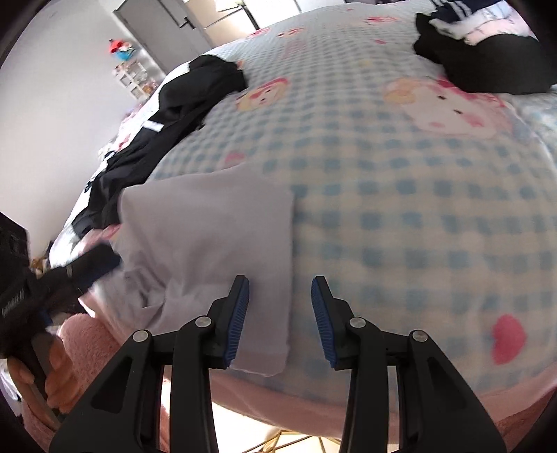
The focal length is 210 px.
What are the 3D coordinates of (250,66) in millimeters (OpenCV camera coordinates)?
(-76, -461, 482)

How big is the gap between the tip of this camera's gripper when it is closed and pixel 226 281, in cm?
3.7

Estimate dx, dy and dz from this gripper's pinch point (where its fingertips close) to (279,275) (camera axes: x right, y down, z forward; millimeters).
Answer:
(0, -4, 11)

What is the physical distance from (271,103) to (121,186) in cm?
31.6

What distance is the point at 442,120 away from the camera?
154mm

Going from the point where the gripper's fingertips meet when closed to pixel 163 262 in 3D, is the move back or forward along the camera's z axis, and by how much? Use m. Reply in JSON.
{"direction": "forward", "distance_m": 0.024}

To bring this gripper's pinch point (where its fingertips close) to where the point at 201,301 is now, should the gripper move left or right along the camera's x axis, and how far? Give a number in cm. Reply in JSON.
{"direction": "left", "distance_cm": 5.5}

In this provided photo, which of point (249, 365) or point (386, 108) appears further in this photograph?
point (386, 108)

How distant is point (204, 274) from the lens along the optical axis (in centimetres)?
14.4

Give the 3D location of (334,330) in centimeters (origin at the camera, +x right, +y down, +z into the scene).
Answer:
(2.2, 3.9, 7.2)

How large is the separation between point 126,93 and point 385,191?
2.746 metres

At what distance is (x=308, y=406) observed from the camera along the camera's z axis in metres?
0.105

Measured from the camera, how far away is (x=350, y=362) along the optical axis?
0.203 ft

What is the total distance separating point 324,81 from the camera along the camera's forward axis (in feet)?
0.892

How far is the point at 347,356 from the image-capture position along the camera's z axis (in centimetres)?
6.2

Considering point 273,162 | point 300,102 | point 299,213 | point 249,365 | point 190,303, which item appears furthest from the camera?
point 300,102

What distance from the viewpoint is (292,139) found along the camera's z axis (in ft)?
0.707

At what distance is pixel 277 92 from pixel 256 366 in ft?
1.212

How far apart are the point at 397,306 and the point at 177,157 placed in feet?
1.137

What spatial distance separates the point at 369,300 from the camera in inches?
4.69

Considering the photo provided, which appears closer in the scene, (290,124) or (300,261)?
(300,261)

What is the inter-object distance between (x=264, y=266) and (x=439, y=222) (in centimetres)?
12.6

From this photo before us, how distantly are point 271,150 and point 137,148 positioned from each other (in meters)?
0.379

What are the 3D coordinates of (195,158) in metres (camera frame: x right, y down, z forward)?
(-0.119, -0.101, 0.285)

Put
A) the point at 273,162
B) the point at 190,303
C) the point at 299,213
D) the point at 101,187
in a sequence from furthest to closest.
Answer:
the point at 101,187
the point at 273,162
the point at 299,213
the point at 190,303

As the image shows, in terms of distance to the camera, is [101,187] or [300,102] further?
[101,187]

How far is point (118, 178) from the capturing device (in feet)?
1.188
